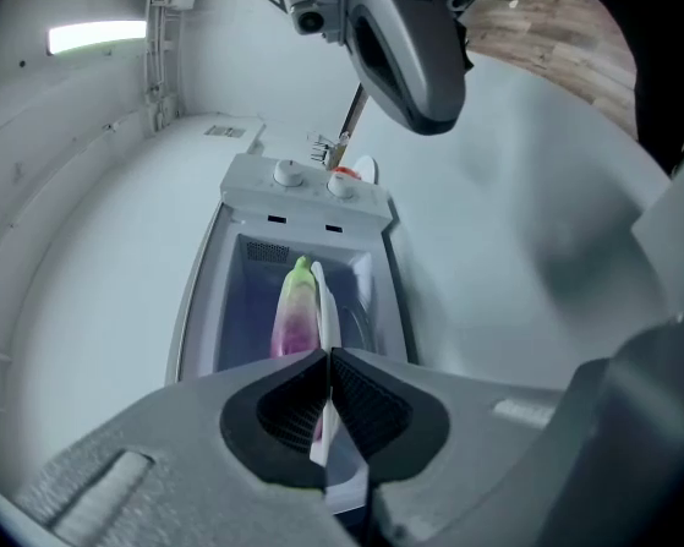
* **the spot at x=291, y=342 depth (from camera) (centimetres):** 13.6
* **depth at the spot at x=315, y=218 (centimetres):** 24.5
* **sensor-to-spot at x=252, y=233 distance (centimetres):** 20.6
* **depth to the spot at x=293, y=104 (centimetres):** 231.3
* **distance from camera to the spot at x=416, y=323 (centimetres):** 23.5
